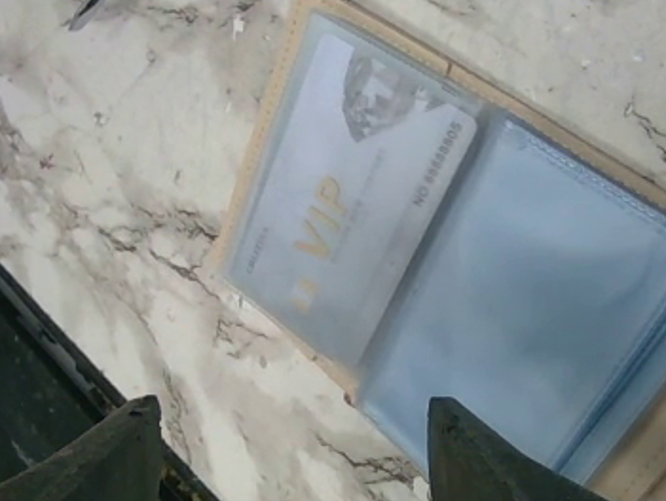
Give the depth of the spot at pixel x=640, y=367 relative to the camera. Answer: 16.7 centimetres
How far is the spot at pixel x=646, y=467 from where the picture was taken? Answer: 17.2 centimetres
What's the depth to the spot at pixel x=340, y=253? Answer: 22.4 centimetres
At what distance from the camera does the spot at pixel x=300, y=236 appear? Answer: 23.1 centimetres
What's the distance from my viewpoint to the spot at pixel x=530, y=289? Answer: 18.2 centimetres
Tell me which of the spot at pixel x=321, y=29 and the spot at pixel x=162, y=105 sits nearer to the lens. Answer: the spot at pixel x=321, y=29
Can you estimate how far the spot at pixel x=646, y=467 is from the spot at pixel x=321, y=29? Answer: 14.3 centimetres
